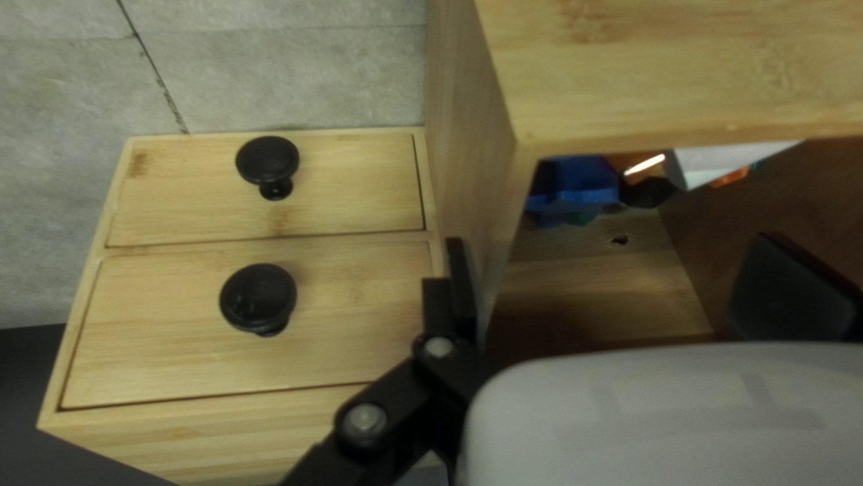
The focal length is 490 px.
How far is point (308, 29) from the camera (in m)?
0.231
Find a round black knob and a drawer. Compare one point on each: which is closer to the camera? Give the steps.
Round black knob: at (259, 290), depth ~ 20.3 cm
Drawer: at (187, 201), depth ~ 25.2 cm
Depths: 20.3 < 25.2
Answer: round black knob
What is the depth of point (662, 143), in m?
0.104
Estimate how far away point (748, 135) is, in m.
0.104
